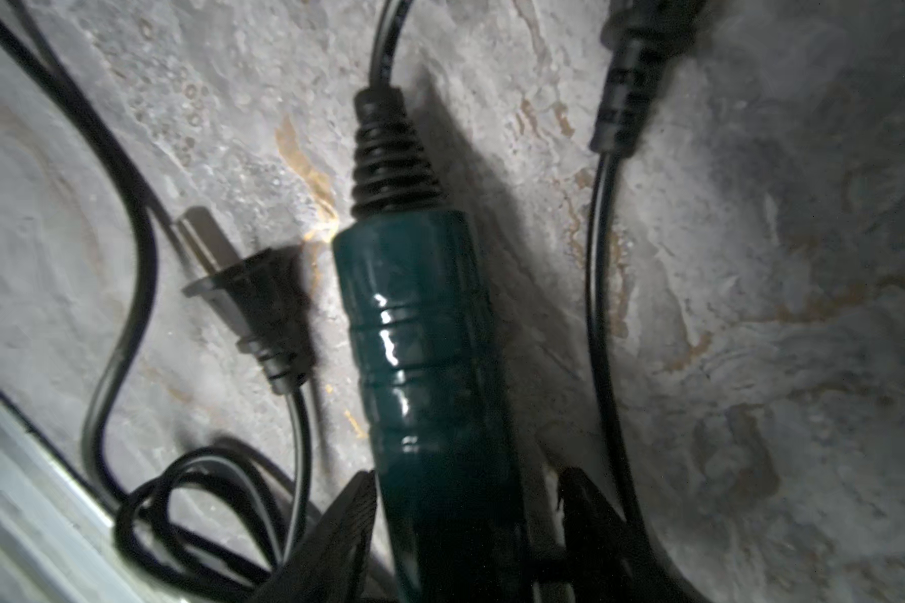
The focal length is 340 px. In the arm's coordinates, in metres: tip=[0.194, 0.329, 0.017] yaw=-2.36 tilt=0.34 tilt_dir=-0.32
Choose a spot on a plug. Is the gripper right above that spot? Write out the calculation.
Plug: pixel (247, 289)
Spot straight below the gripper: (489, 494)
Gap right in the image ~ -0.066 m
Gap up in the image ~ 0.051 m
Image right, in the arm's axes = (cos(yaw), sin(yaw)) = (cos(-2.36), sin(-2.36)) = (-0.710, -0.704)
Image up, in the arm's axes = (-sin(yaw), cos(yaw)) = (0.704, -0.710)
Move = gap right * image right + gap up * image up = -0.066 * (-0.710, -0.704) + 0.051 * (0.704, -0.710) = (0.083, 0.010) m
Target = tip + move = (0.194, 0.329) + (0.083, 0.010) = (0.277, 0.339) m
Distance to move = sqrt(0.083**2 + 0.010**2) = 0.084 m
Lined up (within 0.02 m)? 0.084 >= 0.02, so no
